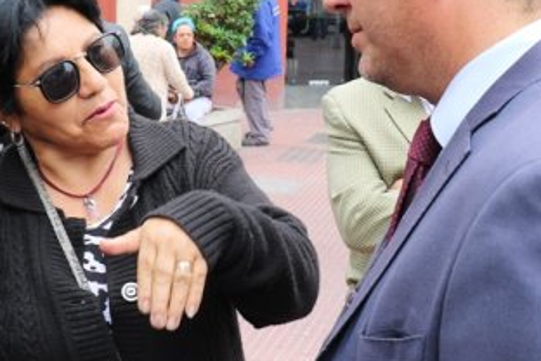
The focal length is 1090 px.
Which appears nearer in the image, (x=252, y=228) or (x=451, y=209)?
(x=451, y=209)

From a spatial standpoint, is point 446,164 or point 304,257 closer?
point 446,164

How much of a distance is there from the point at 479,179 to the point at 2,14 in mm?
1292

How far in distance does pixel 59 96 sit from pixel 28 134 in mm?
157

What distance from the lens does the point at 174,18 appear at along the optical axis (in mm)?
10939

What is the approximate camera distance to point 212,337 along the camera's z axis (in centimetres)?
226

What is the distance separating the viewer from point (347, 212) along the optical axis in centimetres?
363

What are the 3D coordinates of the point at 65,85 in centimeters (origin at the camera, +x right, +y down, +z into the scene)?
(-42, -20, 224)

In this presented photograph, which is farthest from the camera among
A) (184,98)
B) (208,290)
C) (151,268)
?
(184,98)

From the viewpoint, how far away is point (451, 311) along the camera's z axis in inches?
49.5

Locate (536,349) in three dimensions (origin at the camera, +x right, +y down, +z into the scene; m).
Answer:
(0.28, 0.18, 1.18)

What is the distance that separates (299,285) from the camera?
225 centimetres

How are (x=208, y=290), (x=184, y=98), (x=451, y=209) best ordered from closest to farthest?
(x=451, y=209) < (x=208, y=290) < (x=184, y=98)

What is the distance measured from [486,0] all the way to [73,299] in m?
1.06

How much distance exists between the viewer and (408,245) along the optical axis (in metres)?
1.39

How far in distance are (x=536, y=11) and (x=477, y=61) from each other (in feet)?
0.36

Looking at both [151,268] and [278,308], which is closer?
[151,268]

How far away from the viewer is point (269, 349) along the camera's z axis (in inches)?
224

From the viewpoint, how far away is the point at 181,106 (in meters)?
9.22

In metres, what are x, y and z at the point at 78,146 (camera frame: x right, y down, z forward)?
(-0.41, -0.07, 2.31)

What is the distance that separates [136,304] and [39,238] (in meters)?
0.25

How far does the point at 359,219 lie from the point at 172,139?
50.8 inches

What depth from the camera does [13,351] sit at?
216cm
